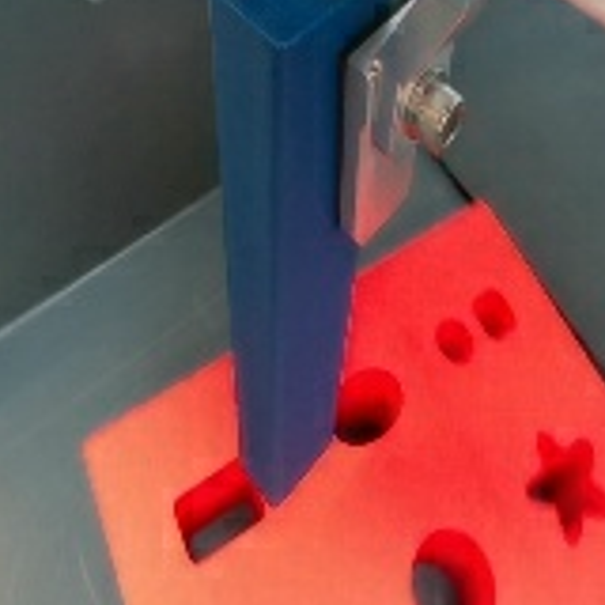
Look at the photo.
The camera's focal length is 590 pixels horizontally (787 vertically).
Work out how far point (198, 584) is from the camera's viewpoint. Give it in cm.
24.5 centimetres
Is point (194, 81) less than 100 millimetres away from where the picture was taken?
no
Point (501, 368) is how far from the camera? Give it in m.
0.288 metres
